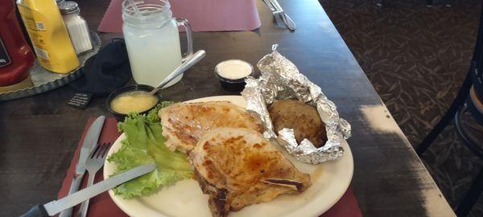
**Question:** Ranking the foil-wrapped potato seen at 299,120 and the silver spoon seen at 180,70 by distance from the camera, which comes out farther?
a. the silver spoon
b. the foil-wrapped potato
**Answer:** a

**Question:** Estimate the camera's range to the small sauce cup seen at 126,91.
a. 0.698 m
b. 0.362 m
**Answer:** a

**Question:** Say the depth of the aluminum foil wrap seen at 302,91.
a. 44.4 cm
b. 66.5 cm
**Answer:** b

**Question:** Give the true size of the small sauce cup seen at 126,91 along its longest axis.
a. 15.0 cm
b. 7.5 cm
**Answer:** b

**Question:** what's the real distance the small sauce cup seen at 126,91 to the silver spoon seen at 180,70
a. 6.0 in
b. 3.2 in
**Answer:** b

